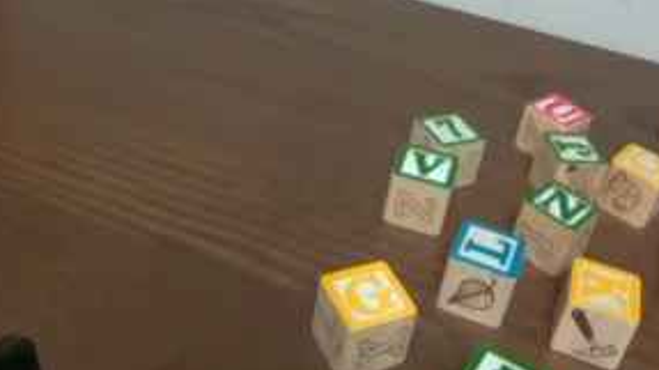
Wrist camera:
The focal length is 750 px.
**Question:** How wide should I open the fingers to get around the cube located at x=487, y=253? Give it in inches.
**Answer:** About 1.1 inches

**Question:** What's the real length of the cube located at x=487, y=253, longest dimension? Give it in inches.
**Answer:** About 1.6 inches

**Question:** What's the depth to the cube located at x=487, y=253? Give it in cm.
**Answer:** About 32.5 centimetres

